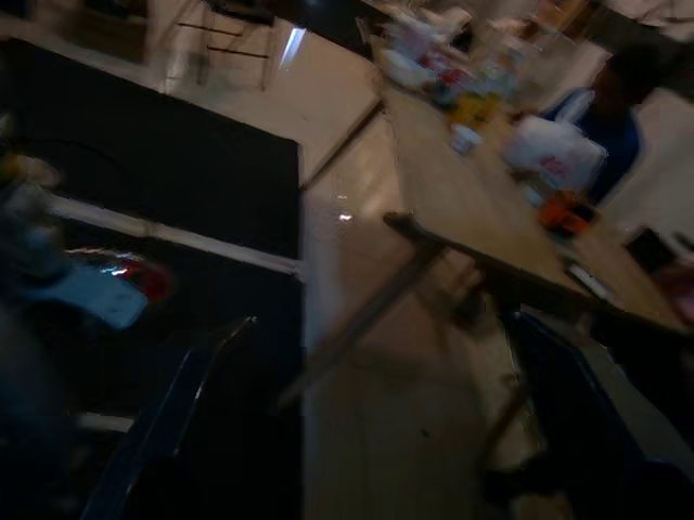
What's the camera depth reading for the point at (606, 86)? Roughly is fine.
The point at (606, 86) lies at roughly 1.18 m from the camera.
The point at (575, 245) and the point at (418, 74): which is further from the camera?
For the point at (575, 245) versus the point at (418, 74), the deeper object is the point at (418, 74).
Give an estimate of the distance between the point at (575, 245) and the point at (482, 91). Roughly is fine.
The vector from the point at (575, 245) to the point at (482, 91) has a length of 0.45 m.
